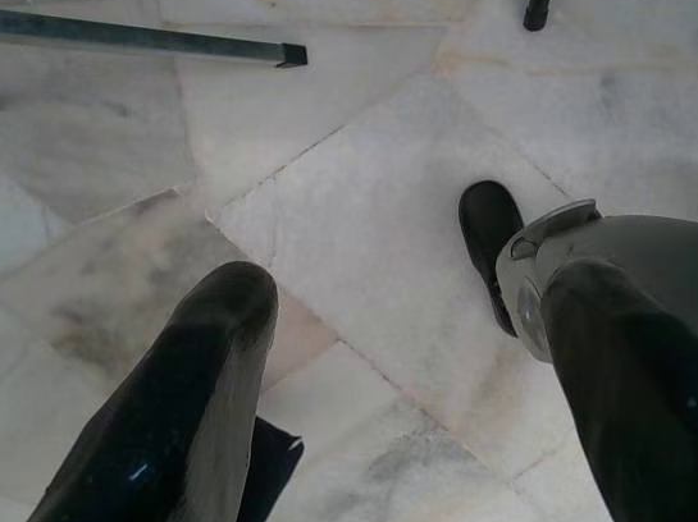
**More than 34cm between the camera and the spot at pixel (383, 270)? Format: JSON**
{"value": true}

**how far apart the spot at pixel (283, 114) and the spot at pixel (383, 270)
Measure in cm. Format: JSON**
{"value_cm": 21.7}

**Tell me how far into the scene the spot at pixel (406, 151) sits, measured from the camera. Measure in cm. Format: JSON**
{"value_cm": 60.2}

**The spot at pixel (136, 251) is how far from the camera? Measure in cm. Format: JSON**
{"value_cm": 65.9}

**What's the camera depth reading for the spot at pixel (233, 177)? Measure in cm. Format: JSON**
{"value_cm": 61.9}

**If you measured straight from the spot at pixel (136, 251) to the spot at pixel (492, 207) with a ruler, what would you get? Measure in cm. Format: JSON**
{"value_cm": 43.9}

